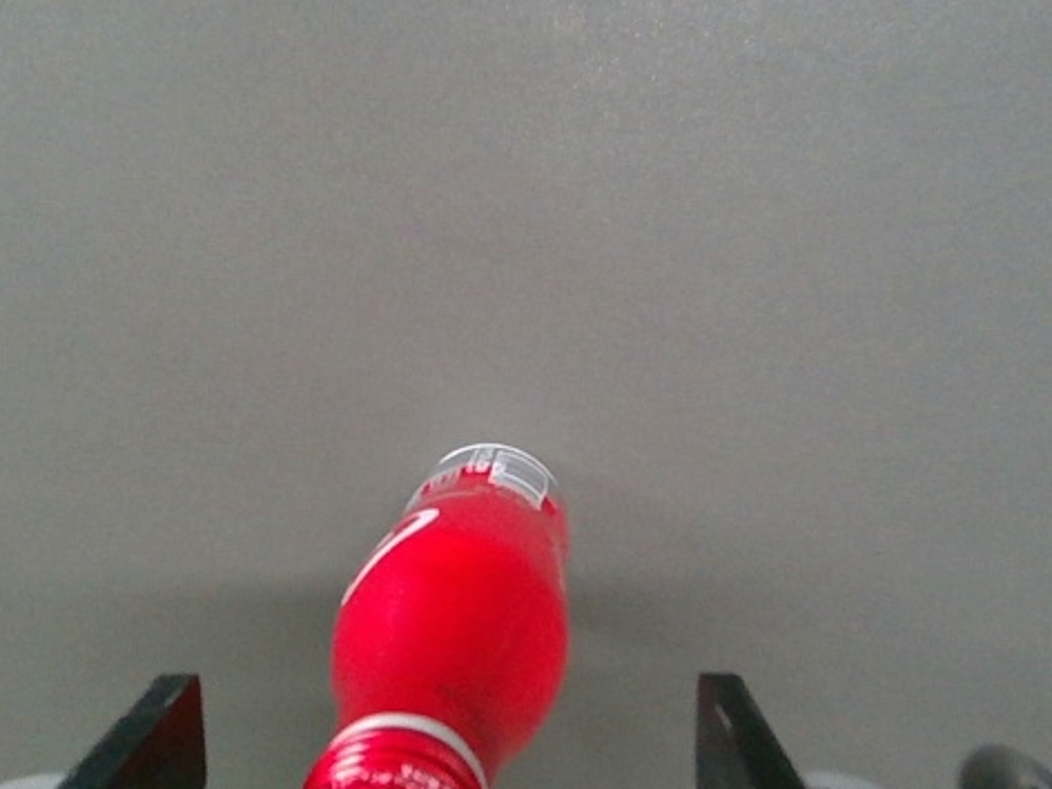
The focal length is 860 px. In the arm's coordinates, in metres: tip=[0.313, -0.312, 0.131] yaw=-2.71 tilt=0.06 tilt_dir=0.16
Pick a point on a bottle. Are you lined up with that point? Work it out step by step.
Bottle: pixel (437, 716)
Where the gripper would land: (439, 690)
Gap right in the picture: about 0.004 m
Gap up in the picture: about 0.008 m (as if seen from straight overhead; perspective puts the point's pixel below the landing spot)
Picture right, in the arm's axes = (cos(yaw), sin(yaw)) = (cos(-2.71), sin(-2.71)) = (-0.908, -0.418)
Picture up, in the arm's axes = (-sin(yaw), cos(yaw)) = (0.418, -0.908)
Move = gap right * picture right + gap up * picture up = 0.004 * (-0.908, -0.418) + 0.008 * (0.418, -0.908) = (0.000, -0.009) m
Goal = tip + move = (0.313, -0.312) + (0.000, -0.009) = (0.313, -0.321) m
Length of the move = sqrt(0.000^2 + (-0.009)^2) = 0.009 m
Lined up (within 0.02 m)? 0.009 < 0.02, so yes
